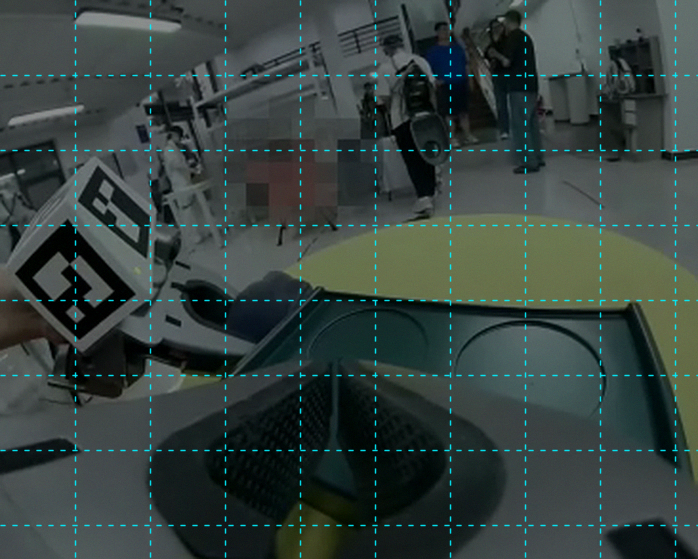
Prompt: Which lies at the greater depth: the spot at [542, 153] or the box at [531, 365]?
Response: The spot at [542, 153].

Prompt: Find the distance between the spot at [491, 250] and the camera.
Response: 0.41 metres.

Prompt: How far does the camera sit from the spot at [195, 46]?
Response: 3.20 metres.

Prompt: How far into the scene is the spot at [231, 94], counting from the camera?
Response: 3.32 metres.

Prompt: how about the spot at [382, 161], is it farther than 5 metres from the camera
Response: No.

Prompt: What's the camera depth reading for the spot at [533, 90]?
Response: 2.35 metres.

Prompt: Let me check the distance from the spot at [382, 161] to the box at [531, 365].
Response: 3.00 metres.

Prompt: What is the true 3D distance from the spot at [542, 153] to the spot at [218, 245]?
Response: 3.98 metres.

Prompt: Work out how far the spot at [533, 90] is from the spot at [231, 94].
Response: 3.84 metres.

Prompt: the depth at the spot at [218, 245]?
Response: 3.26 metres.

